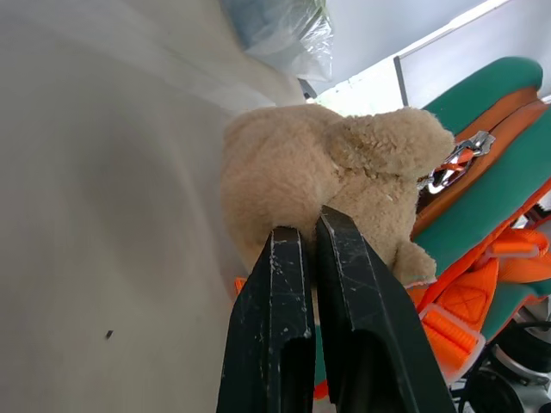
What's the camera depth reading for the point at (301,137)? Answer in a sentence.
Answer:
Its depth is about 10.8 cm.
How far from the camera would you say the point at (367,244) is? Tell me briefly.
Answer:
Close to 7.4 cm.
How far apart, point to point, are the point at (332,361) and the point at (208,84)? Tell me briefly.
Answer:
Straight line: 31.8 cm.
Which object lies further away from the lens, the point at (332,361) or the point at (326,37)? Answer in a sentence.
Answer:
The point at (326,37) is deeper.
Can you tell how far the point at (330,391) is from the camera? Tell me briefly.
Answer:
Close to 6.5 cm.
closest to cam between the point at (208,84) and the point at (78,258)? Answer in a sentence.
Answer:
I'd say the point at (78,258).
